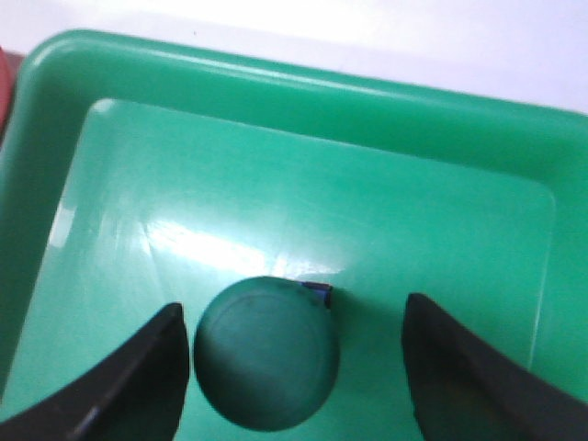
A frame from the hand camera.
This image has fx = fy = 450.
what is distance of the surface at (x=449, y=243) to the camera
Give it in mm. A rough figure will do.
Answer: 193 mm.
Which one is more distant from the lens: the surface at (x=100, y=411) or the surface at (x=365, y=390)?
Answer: The surface at (x=365, y=390).
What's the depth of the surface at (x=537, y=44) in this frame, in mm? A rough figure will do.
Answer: 201 mm.
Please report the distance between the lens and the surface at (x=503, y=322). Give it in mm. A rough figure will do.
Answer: 186 mm.
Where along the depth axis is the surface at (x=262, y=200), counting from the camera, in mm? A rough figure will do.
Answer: 203 mm.
